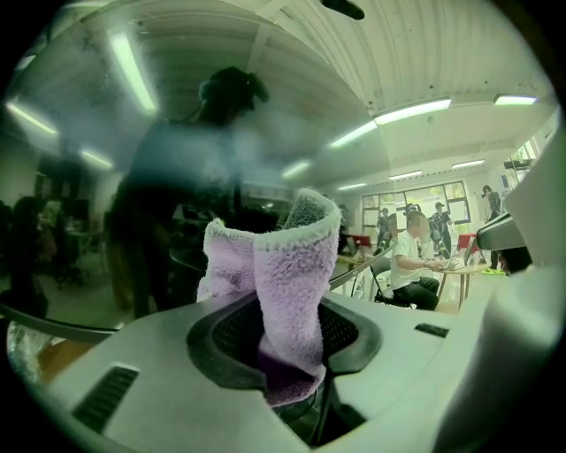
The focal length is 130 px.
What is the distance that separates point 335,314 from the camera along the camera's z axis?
61 millimetres

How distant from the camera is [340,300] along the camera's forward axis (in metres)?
0.073

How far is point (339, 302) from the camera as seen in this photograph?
0.233 feet

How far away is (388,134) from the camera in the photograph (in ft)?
6.464

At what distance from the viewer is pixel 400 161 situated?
2726 mm

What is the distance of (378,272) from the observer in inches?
51.56

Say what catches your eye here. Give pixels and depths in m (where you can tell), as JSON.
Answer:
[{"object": "screen", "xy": [105, 177]}, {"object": "cloth", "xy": [286, 274], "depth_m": 0.053}]

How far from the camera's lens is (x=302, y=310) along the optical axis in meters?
0.060
